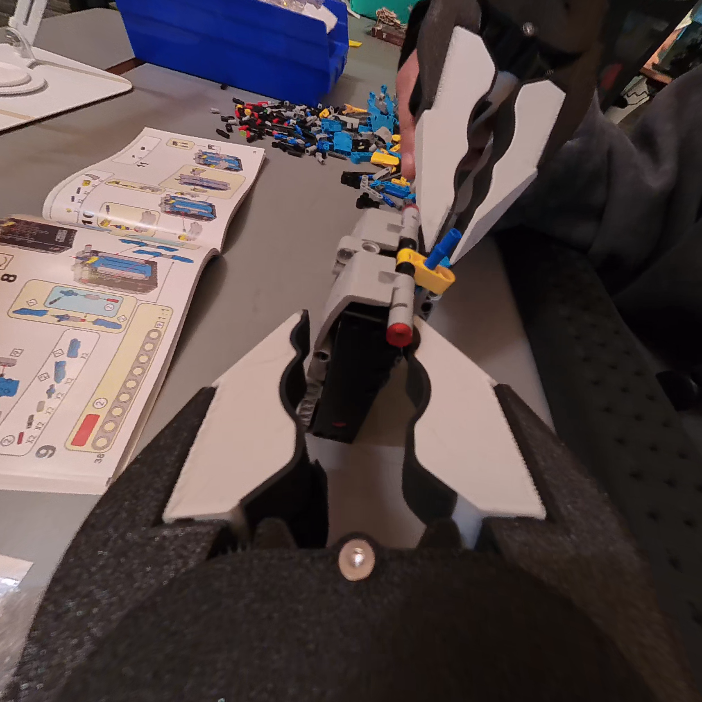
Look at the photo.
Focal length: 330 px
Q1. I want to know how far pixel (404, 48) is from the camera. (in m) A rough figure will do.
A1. 0.21 m.

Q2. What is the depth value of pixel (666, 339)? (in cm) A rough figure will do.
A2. About 30 cm.

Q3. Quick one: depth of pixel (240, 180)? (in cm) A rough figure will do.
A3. Somewhere near 33 cm.

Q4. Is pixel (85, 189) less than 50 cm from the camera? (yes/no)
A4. Yes.

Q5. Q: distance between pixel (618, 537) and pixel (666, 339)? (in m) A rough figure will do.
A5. About 0.36 m.

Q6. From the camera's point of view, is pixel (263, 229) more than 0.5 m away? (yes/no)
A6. No.

